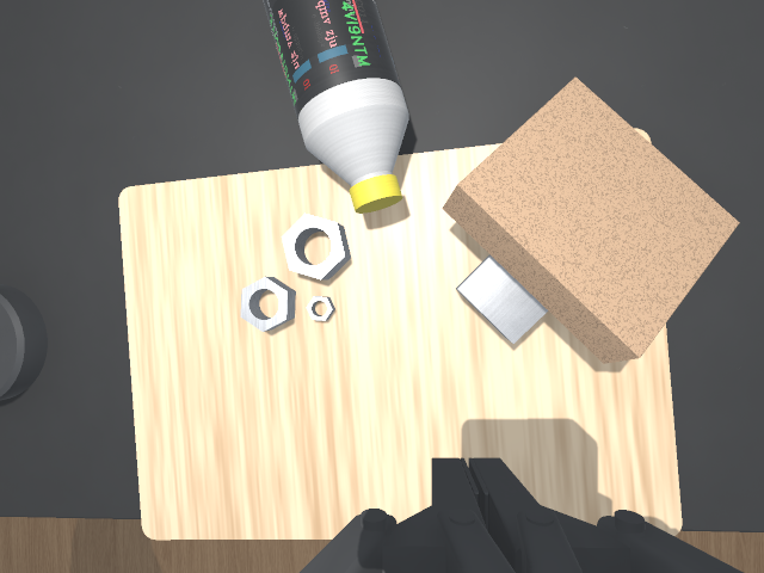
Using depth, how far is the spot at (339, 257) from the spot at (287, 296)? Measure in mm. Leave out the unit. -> 44
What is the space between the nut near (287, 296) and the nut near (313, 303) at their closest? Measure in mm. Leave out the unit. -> 10
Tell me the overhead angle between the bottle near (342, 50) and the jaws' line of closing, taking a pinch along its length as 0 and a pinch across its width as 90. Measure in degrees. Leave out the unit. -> 74
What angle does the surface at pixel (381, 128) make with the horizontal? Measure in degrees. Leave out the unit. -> 48
